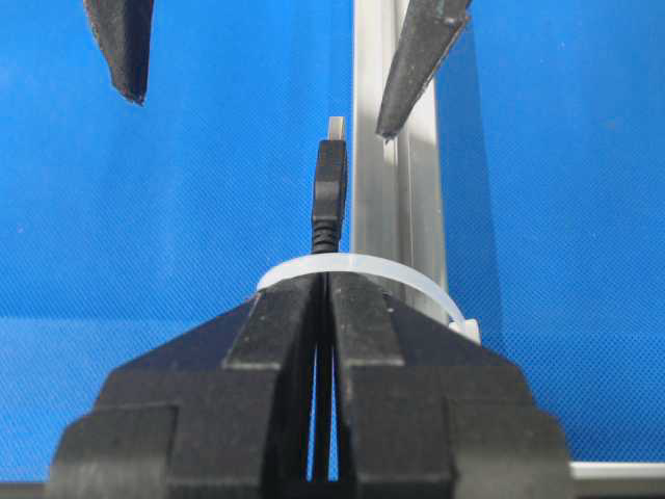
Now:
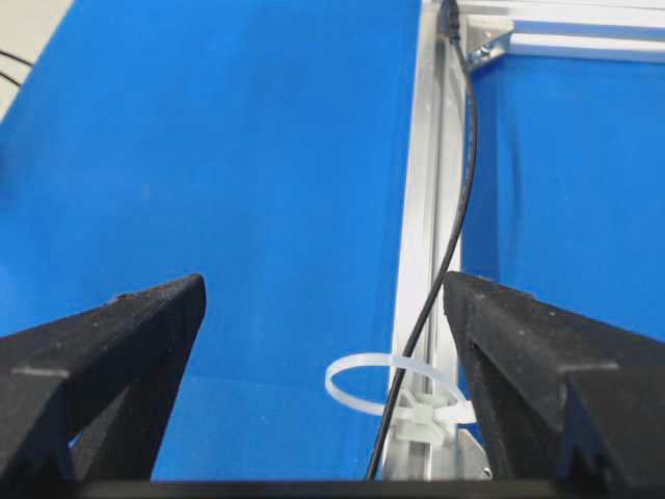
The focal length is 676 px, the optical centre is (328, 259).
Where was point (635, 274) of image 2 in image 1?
[632, 139]
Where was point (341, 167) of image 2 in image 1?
[246, 37]
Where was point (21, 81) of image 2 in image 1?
out of view
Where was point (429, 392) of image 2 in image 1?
hidden
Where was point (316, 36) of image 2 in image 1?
out of view
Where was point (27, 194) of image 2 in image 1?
out of view
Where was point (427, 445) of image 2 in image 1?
hidden
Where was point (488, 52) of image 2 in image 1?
out of view
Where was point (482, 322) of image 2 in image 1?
on the gripper
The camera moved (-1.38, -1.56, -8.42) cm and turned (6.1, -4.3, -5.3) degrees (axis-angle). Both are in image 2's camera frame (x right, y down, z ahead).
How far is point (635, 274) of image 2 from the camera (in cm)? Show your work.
Same point in image 1: (632, 139)
Lens distortion: small
With the camera's turn undone = (632, 139) rotated by (-6.1, 4.3, 5.3) degrees = (698, 241)
Parallax in x = 698 - 635 = 63 px
Pixels from centre = 698 - 328 = 370 px
Depth = (focal length * move right - pixels from centre * move ahead) / parallax = (676 * (-1.38) - 370 * (-8.42)) / 63 = (-932.88 - (-3115.4)) / 63 = 2182.52 / 63 = 34.6 cm
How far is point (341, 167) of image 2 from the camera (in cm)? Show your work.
Same point in image 1: (246, 37)
Lens distortion: small
With the camera's turn undone = (246, 37) rotated by (-6.1, 4.3, 5.3) degrees = (316, 111)
Parallax in y = 111 - 167 = -56 px
Pixels from centre = 111 - 259 = -148 px
Depth = (focal length * move down - pixels from centre * move ahead) / parallax = (676 * (-1.56) - (-148) * (-8.42)) / (-56) = (-1054.56 - 1246.16) / (-56) = -2300.72 / (-56) = 41.1 cm
